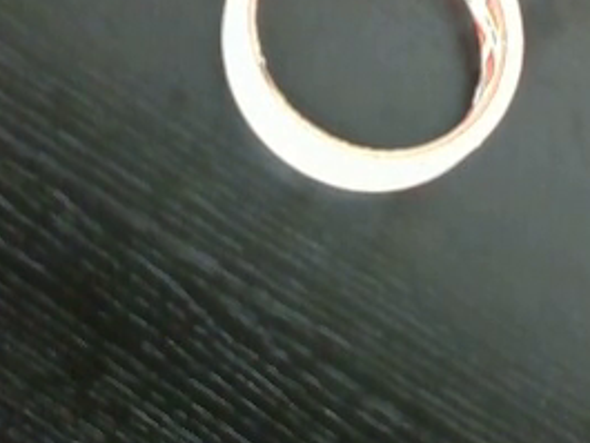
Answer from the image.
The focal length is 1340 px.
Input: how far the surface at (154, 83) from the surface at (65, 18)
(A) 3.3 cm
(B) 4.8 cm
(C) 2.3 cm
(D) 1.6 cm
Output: (A) 3.3 cm
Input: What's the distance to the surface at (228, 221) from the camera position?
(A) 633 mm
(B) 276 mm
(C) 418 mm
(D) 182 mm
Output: (C) 418 mm
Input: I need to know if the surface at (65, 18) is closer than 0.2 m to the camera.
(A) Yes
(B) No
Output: (B) No
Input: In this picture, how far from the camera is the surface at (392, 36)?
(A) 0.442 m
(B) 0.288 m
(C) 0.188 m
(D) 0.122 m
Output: (A) 0.442 m
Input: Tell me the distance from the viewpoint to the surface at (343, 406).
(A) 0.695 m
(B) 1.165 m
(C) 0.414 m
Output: (C) 0.414 m
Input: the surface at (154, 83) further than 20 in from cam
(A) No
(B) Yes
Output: (A) No
